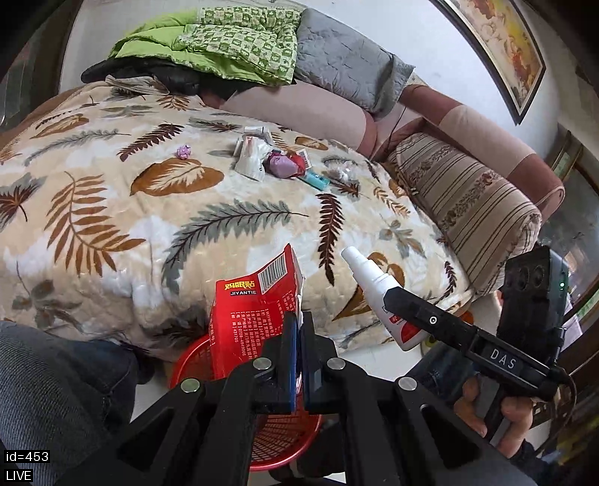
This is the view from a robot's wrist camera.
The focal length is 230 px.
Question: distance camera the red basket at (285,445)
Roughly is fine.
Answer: approximately 10 inches

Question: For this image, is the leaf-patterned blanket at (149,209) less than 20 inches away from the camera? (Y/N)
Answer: Y

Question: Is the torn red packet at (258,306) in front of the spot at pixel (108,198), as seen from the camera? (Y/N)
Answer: Y

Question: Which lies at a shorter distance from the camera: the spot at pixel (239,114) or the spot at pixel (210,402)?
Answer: the spot at pixel (210,402)

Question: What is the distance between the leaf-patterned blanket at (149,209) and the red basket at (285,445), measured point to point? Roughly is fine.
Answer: approximately 15 inches

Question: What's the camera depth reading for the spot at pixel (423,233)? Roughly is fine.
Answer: approximately 23 inches

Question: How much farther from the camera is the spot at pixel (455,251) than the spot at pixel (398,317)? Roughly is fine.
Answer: approximately 18 inches

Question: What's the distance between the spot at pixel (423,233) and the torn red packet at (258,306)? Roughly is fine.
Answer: approximately 24 inches

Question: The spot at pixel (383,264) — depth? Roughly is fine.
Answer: approximately 16 inches

